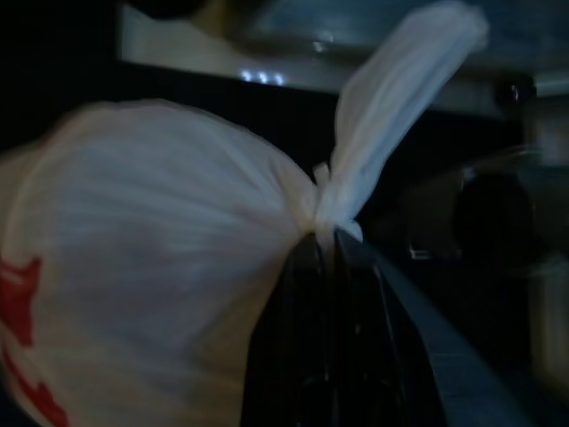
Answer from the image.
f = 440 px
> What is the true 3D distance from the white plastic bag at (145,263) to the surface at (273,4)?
Roughly 44.7 cm
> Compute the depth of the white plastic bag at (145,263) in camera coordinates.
Roughly 11.2 cm
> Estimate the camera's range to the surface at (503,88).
Roughly 77.0 cm
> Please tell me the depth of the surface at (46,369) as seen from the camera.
Roughly 10.8 cm
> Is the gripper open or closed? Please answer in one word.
Closed
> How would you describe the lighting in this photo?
Very dim and dark
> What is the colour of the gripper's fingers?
Black
